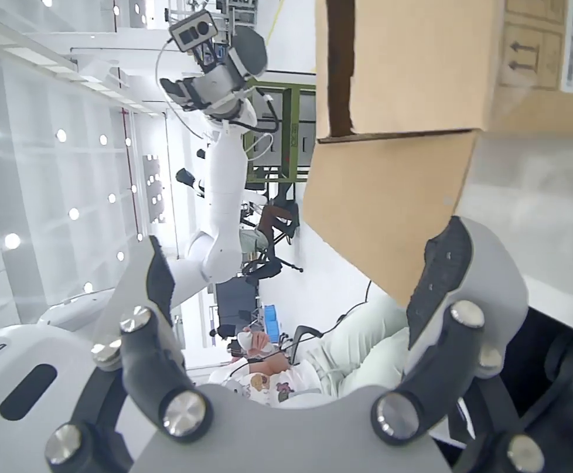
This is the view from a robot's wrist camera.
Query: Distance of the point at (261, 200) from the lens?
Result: Somewhere near 146.1 in.
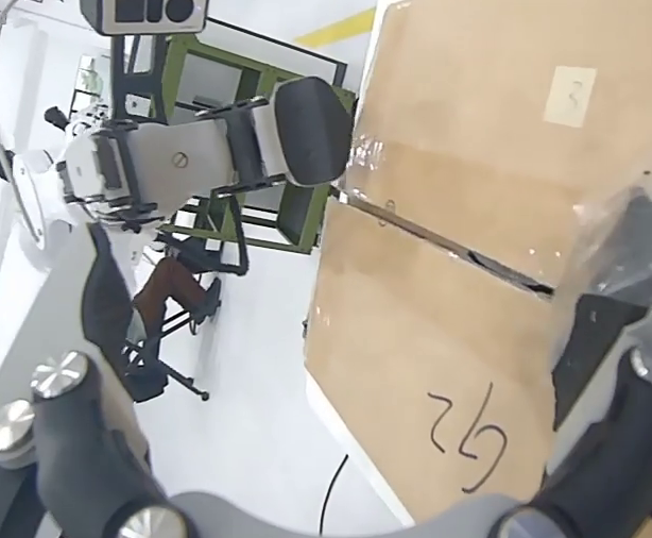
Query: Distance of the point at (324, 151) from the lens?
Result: Somewhere near 10.8 in.
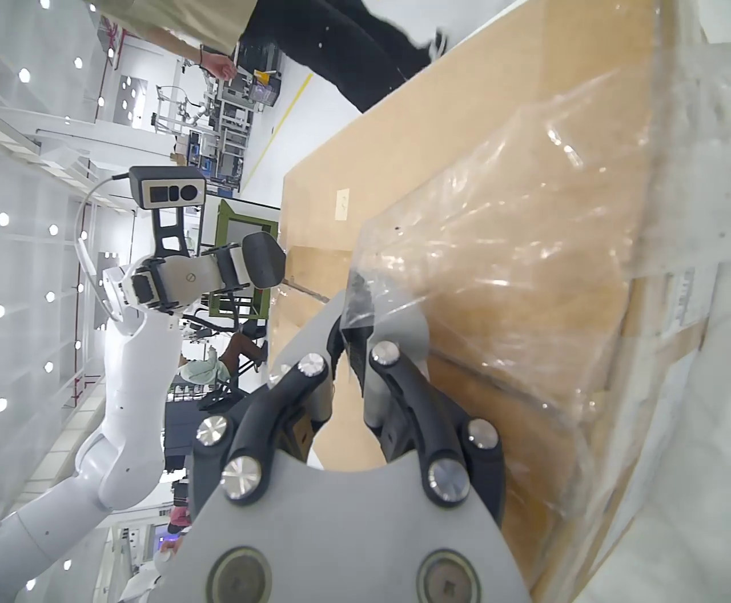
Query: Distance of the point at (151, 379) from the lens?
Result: Somewhere near 13.6 in.
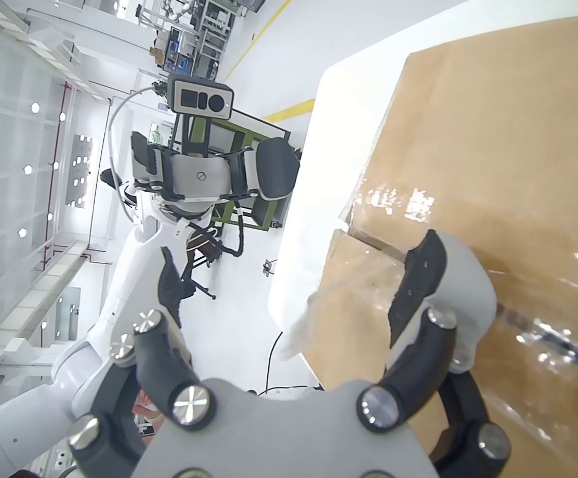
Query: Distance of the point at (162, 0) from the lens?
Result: Somewhere near 172.6 in.
